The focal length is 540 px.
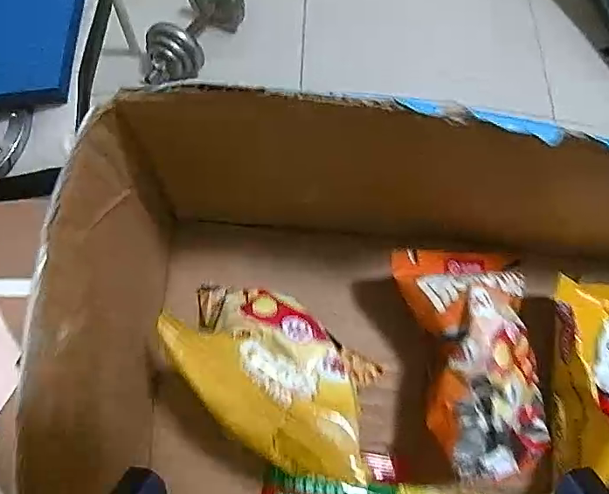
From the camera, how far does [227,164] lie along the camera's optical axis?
0.606ft

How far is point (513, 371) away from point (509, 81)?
125.2 centimetres

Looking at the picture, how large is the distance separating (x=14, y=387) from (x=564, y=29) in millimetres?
1584

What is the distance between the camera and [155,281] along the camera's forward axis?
0.218 metres

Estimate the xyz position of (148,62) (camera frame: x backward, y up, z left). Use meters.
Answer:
(-1.132, 0.424, 0.357)

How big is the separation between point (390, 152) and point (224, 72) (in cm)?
112.2

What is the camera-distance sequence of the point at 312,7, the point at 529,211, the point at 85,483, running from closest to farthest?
the point at 85,483
the point at 529,211
the point at 312,7

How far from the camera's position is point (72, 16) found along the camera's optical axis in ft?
1.859

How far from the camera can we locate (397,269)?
20.9 cm

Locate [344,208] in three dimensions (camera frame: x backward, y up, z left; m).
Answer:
(-0.217, 0.016, -0.016)

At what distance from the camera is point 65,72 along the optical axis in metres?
0.571

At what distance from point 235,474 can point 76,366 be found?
10.0 cm

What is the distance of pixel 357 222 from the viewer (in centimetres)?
23.2

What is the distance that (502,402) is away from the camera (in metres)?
0.186

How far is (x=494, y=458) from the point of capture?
0.637 ft

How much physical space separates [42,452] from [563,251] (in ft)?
0.773

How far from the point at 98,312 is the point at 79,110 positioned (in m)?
0.518

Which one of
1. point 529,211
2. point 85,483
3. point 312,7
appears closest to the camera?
point 85,483

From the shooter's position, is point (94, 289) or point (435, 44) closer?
point (94, 289)

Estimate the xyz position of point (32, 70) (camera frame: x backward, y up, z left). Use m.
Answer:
(-0.553, 0.217, 0.322)

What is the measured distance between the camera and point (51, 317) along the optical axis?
13.1 cm

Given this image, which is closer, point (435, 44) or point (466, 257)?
point (466, 257)

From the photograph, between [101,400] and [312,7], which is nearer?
[101,400]
